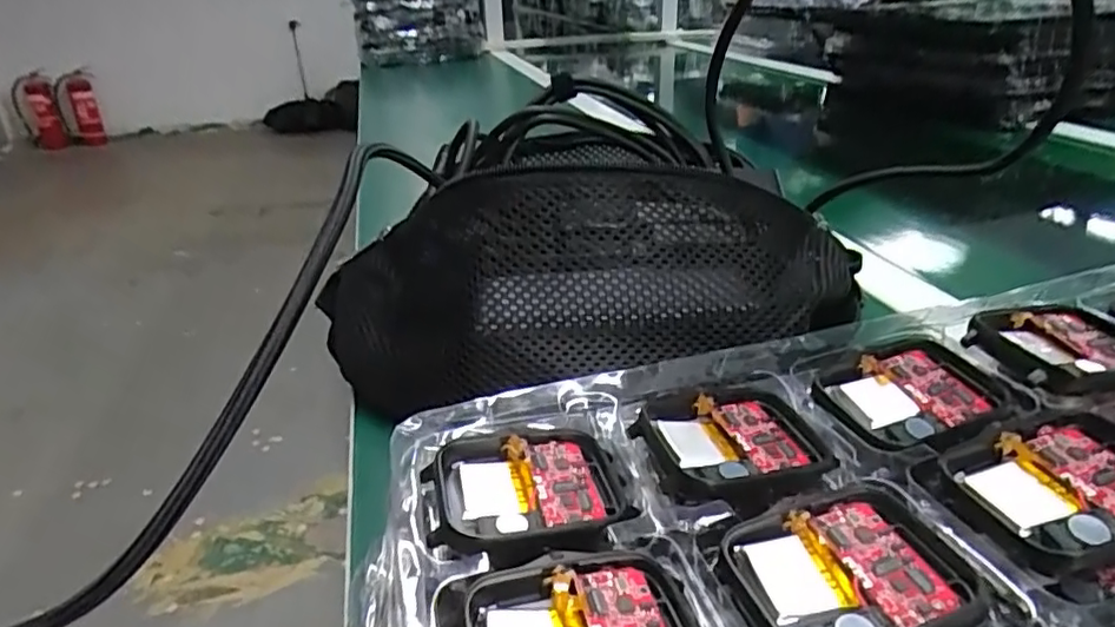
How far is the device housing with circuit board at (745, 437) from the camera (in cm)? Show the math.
Endpoints: (630, 429), (835, 463)
True span ≈ 5.5 cm
Span in pixels = sqrt((835 - 630)^2 + (463 - 429)^2) = 208 px
Focal length ≈ 690 px
Distance from the camera = focal length * true span / span in pixels = 690 * 5.5 / 208 = 18.2 cm
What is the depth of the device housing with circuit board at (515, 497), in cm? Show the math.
Endpoints: (428, 516), (635, 508)
True span ≈ 5.1 cm
Span in pixels = sqrt((635 - 428)^2 + (516 - 508)^2) = 207 px
Distance from the camera = focal length * true span / span in pixels = 690 * 5.1 / 207 = 17.0 cm
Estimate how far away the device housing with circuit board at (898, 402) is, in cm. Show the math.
Endpoints: (811, 387), (1008, 411)
True span ≈ 5.6 cm
Span in pixels = sqrt((1008 - 811)^2 + (411 - 387)^2) = 198 px
Distance from the camera = focal length * true span / span in pixels = 690 * 5.6 / 198 = 19.5 cm
